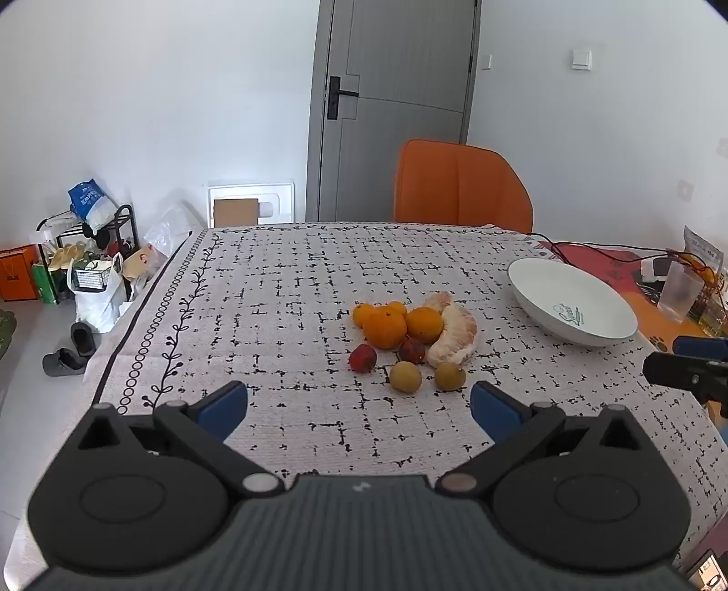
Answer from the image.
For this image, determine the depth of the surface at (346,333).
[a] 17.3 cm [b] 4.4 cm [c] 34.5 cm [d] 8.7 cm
c
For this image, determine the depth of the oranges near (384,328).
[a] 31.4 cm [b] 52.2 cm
a
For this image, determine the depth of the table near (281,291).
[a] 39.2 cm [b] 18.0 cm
a
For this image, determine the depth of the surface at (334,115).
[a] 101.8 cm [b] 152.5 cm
b
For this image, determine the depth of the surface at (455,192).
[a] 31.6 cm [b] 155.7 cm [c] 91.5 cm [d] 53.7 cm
c
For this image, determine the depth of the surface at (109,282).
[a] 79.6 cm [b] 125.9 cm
b
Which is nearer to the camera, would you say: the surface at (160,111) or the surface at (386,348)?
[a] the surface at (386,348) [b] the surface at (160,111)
a
